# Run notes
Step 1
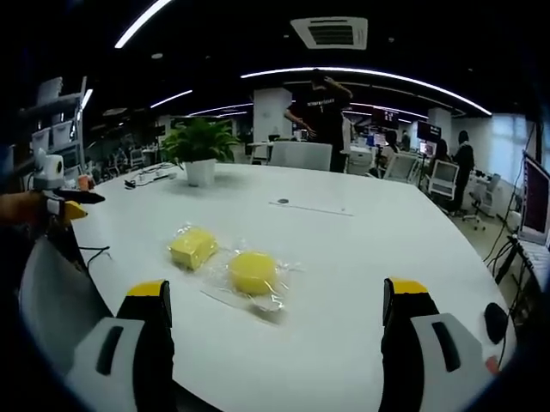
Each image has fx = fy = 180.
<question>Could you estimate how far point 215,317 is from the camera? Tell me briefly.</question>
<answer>Close to 0.217 m.</answer>
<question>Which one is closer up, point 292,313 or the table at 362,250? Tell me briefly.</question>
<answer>Point 292,313, I think.</answer>
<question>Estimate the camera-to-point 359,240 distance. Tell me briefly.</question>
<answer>I'd estimate 0.404 m.</answer>
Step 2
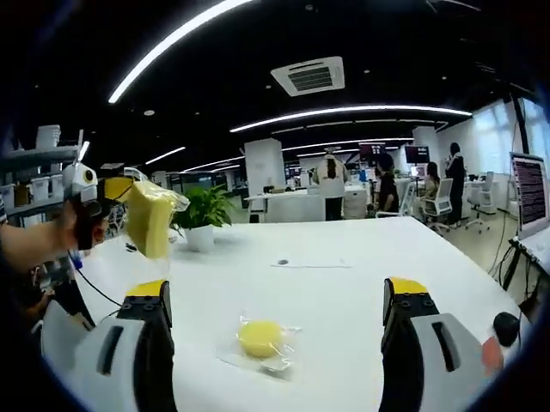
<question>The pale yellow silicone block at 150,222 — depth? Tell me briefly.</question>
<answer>Around 0.172 m.</answer>
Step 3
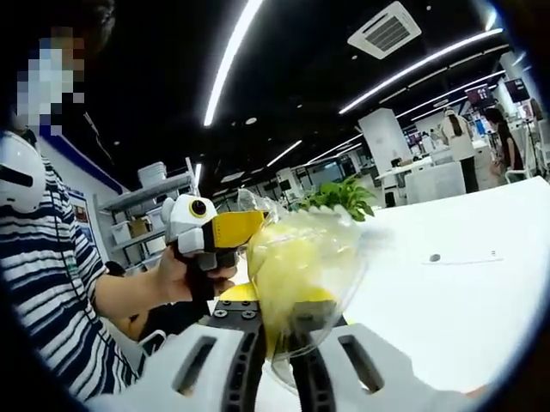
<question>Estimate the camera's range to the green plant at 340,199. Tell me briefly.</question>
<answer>The depth is 0.726 m.</answer>
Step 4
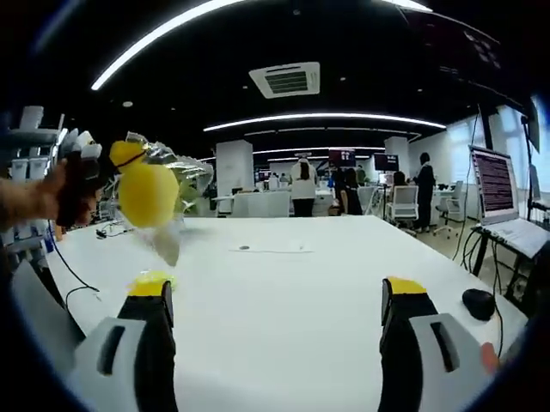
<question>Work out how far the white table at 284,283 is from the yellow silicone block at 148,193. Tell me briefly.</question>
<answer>About 0.348 m apart.</answer>
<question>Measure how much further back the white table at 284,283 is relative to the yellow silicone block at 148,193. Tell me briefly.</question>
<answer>Around 0.242 m, I think.</answer>
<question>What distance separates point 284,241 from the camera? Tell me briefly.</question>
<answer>Estimated at 0.711 m.</answer>
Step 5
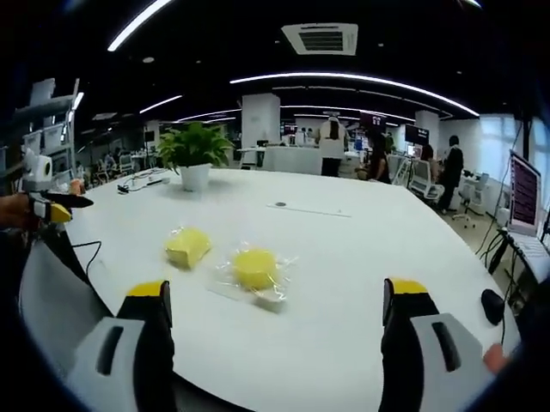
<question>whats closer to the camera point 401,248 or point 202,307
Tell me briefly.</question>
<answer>It's point 202,307.</answer>
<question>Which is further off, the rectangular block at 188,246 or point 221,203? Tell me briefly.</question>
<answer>point 221,203</answer>
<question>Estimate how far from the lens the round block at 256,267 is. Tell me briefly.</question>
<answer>Estimated at 0.282 m.</answer>
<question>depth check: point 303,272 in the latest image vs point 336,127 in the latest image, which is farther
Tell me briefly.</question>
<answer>Point 336,127 in the latest image is further.</answer>
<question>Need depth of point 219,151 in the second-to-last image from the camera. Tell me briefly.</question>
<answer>5.230 m from the camera.</answer>
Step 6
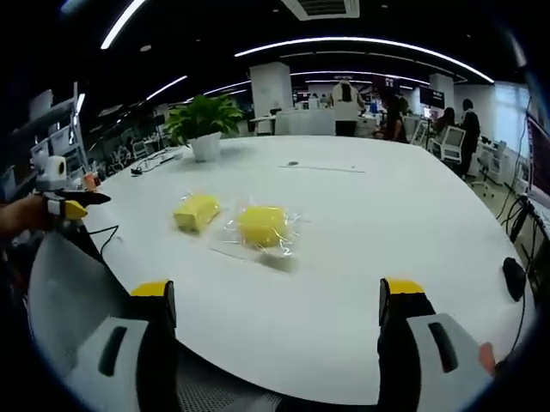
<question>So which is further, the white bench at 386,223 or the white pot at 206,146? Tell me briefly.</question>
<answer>Probably the white pot.</answer>
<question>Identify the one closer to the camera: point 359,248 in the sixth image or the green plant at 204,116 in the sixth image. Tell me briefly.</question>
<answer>That would be point 359,248 in the sixth image.</answer>
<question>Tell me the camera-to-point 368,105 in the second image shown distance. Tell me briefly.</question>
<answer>Maybe 3.122 m.</answer>
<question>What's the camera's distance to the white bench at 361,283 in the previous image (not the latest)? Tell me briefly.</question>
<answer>It's 0.282 m away.</answer>
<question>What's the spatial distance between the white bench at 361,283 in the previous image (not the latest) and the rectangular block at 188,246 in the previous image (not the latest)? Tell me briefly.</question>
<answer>roughly 0.337 m</answer>
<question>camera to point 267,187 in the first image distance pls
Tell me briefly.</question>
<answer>Somewhere near 0.783 m.</answer>
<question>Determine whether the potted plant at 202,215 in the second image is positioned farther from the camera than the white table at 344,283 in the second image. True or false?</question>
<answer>true</answer>
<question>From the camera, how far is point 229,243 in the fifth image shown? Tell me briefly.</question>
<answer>I'd estimate 0.408 m.</answer>
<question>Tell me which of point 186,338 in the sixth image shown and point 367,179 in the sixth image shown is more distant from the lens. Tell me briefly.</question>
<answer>My answer is point 367,179 in the sixth image shown.</answer>
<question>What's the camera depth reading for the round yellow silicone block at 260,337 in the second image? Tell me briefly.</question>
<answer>I'd estimate 0.245 m.</answer>
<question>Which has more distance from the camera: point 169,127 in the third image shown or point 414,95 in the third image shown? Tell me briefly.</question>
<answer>My answer is point 414,95 in the third image shown.</answer>
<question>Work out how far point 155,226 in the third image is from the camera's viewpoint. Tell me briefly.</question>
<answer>Roughly 1.895 m.</answer>
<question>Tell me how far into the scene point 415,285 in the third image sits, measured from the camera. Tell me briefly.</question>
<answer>Maybe 0.328 m.</answer>
